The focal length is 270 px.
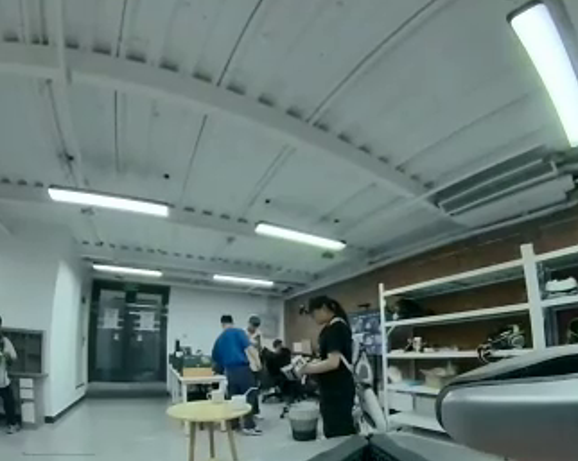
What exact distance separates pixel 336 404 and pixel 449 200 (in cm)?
239.1

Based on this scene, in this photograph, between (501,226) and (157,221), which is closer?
(501,226)

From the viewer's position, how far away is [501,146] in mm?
2095

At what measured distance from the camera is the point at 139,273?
4819 mm

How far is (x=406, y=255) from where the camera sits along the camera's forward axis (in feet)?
13.070

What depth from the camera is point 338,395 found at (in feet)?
5.624

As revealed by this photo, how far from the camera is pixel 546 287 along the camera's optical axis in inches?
66.38

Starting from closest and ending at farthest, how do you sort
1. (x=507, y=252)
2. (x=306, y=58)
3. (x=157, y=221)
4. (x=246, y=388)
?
(x=306, y=58) → (x=507, y=252) → (x=246, y=388) → (x=157, y=221)

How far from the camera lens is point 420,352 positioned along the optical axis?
8.737 ft

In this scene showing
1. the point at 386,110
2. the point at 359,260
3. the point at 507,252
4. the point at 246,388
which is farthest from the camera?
the point at 359,260

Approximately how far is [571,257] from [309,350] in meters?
4.950

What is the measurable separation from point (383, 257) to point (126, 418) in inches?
194.29

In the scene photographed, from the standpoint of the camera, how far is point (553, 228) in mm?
2152

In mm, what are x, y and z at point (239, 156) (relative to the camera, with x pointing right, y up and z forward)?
(-482, 711, 2752)

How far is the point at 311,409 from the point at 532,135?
3.829 meters

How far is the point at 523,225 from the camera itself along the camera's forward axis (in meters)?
2.497

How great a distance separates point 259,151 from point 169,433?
140.07 inches

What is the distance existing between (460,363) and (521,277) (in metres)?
1.309

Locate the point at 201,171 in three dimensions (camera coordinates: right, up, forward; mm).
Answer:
(-909, 626, 2972)

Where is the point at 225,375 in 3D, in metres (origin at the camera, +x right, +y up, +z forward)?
(-0.984, -1.972, 3.535)

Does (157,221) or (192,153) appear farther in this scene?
(157,221)

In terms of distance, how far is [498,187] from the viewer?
7.443 feet

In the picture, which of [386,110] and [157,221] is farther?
[157,221]
